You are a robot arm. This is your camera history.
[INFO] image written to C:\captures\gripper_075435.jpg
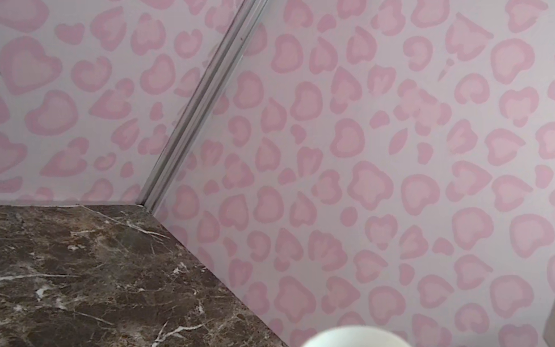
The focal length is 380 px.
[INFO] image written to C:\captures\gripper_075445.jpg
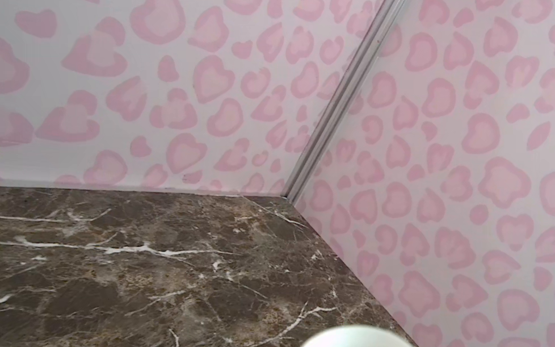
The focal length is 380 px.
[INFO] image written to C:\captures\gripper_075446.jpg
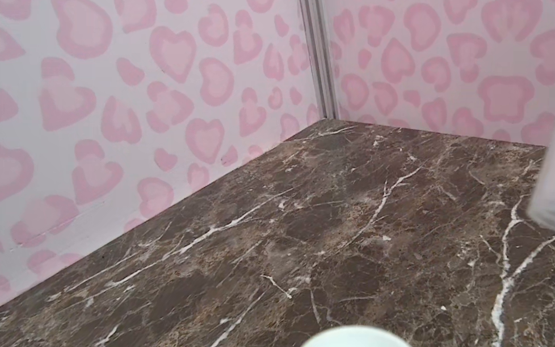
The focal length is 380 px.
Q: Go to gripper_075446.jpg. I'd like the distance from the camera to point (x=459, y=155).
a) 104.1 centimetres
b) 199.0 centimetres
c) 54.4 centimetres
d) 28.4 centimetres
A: c) 54.4 centimetres
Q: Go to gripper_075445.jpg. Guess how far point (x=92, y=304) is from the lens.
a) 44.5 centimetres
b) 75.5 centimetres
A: a) 44.5 centimetres
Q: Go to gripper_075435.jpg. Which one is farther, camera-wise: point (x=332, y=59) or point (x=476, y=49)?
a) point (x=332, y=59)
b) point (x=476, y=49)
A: a) point (x=332, y=59)
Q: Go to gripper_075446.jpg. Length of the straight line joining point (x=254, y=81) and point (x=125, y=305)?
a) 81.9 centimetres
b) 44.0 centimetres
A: b) 44.0 centimetres
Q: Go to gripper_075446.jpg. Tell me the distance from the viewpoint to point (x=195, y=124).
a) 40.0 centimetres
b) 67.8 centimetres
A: b) 67.8 centimetres
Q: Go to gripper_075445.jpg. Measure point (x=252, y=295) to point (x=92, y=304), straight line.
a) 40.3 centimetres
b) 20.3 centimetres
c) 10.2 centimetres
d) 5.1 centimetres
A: b) 20.3 centimetres
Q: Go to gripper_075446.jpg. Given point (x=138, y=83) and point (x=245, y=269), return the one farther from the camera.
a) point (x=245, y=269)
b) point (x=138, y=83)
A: b) point (x=138, y=83)
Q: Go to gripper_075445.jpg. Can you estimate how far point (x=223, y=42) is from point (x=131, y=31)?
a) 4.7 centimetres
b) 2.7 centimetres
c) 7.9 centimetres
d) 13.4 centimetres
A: d) 13.4 centimetres
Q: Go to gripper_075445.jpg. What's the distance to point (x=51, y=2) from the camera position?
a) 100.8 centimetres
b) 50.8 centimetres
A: b) 50.8 centimetres
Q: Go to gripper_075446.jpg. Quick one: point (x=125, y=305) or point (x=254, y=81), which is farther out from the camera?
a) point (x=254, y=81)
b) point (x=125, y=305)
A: a) point (x=254, y=81)
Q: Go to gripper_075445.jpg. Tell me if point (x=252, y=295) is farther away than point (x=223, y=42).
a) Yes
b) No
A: b) No
